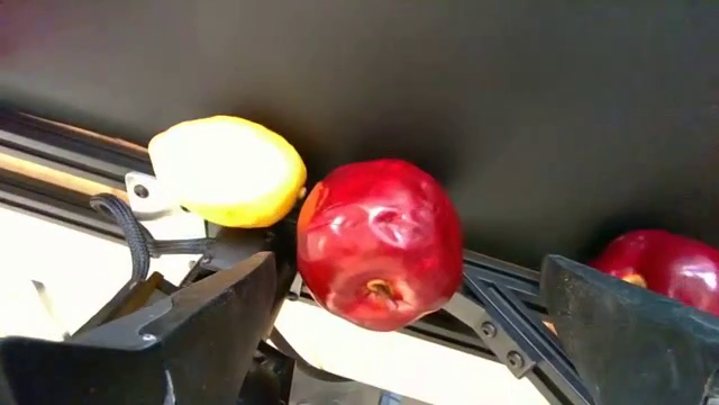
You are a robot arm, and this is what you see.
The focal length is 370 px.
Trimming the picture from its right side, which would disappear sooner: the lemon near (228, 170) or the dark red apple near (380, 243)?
The dark red apple.

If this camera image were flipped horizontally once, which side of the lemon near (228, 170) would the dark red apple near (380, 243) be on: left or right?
Left.

